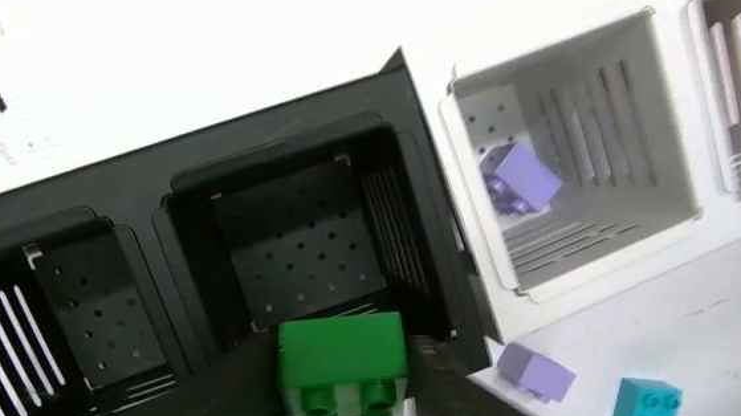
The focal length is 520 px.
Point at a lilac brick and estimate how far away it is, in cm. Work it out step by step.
Pixel: (538, 375)
Endpoints: (501, 354), (567, 392)
Size in the image = sqrt((567 - 501)^2 + (392 - 354)^2) = 76 px
True size: about 4.3 cm
Distance = focal length * true size / size in the image = 520 * 4.3 / 76 = 29.4 cm
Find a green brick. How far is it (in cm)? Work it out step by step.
Pixel: (345, 364)
Endpoints: (282, 379), (406, 368)
Size in the image = sqrt((406 - 282)^2 + (379 - 368)^2) = 124 px
True size: about 3.2 cm
Distance = focal length * true size / size in the image = 520 * 3.2 / 124 = 13.4 cm
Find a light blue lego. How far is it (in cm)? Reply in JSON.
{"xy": [648, 402], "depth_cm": 32.9}
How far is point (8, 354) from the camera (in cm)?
21.0
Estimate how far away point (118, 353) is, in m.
0.27
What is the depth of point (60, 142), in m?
0.27
